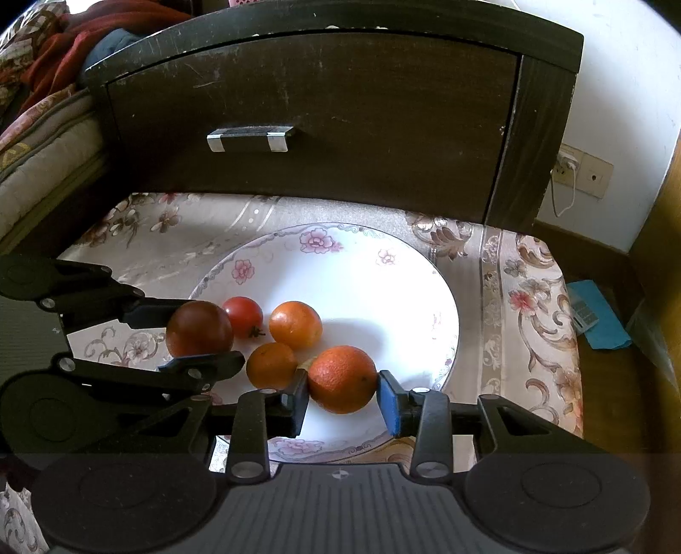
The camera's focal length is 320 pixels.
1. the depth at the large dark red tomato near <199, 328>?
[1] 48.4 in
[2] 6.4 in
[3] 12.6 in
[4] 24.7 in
[2]
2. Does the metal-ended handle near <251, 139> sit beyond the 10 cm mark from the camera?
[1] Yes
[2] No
[1]
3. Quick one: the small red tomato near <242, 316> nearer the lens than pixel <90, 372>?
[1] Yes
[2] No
[2]
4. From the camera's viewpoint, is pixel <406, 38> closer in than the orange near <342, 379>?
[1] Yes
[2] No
[2]
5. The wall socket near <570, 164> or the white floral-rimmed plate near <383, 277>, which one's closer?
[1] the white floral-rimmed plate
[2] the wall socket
[1]
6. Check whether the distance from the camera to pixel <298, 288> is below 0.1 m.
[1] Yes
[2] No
[2]
